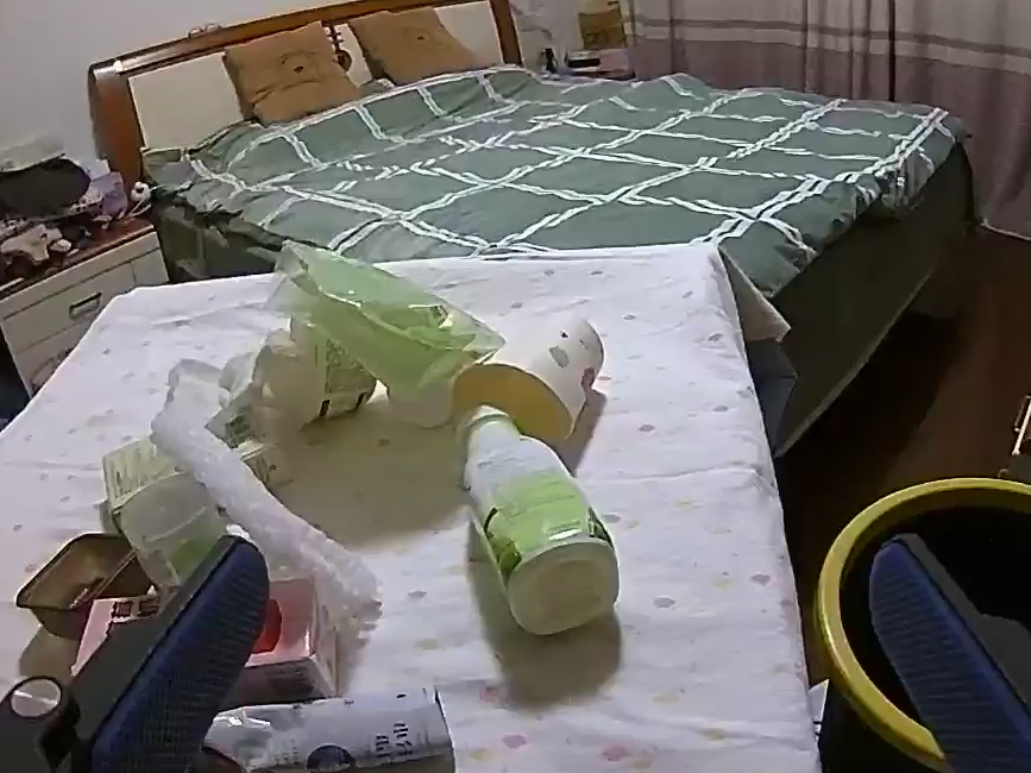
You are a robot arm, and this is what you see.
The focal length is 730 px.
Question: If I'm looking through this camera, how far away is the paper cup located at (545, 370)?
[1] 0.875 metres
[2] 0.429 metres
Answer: 2

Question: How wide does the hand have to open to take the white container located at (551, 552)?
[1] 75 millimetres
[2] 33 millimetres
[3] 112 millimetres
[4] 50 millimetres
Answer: 4

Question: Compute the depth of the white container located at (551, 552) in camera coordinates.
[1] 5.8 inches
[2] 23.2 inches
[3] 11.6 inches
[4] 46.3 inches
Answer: 3

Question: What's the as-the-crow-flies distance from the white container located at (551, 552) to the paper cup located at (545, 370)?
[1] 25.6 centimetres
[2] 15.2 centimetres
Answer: 2

